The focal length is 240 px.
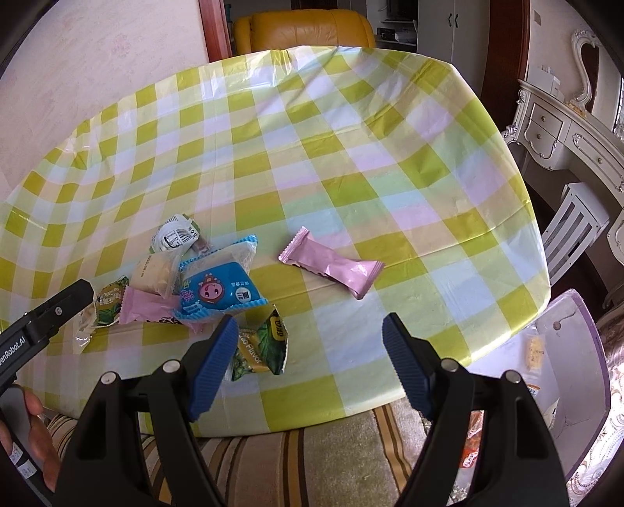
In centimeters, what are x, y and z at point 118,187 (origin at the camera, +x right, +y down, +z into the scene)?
(-38.6, -13.9, 35.2)

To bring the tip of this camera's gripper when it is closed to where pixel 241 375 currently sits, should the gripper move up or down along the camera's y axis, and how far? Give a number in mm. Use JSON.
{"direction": "down", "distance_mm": 48}

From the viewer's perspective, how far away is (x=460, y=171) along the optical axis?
9.79 inches

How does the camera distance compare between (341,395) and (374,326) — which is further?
(374,326)

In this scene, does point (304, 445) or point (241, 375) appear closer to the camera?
point (304, 445)

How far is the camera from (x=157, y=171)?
1.190ft

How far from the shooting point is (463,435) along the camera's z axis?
0.04 metres

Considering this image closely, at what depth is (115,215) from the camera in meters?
0.31

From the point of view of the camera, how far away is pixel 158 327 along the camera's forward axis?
18.8 centimetres

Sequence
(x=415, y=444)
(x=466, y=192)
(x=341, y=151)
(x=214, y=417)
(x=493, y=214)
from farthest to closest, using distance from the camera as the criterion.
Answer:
(x=341, y=151)
(x=466, y=192)
(x=493, y=214)
(x=214, y=417)
(x=415, y=444)

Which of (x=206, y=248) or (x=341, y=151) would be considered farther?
(x=341, y=151)

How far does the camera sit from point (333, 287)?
8.03 inches

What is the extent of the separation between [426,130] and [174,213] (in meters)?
0.36

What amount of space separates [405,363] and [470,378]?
0.03 meters

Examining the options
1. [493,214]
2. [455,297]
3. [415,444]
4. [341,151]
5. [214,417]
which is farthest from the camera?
[341,151]

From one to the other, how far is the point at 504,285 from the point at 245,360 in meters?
0.25

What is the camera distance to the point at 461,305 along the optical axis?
7.12 inches

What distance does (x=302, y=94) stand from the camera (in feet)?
1.30

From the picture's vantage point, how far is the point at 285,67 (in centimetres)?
41.8

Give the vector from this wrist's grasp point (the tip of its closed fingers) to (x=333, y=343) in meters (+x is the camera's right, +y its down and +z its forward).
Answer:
(0.016, 0.029, 0.045)

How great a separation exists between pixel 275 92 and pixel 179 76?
0.782 ft

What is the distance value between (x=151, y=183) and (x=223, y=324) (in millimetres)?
380

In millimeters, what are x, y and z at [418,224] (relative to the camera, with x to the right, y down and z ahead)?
(116, -36, 241)

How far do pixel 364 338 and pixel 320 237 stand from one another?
10.9 cm

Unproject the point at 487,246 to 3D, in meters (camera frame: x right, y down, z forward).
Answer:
(0.196, -0.012, 0.215)

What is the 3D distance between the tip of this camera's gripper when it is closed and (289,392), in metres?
0.07

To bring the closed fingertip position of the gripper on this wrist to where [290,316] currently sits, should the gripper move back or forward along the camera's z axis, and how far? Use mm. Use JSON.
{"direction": "forward", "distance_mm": 61}
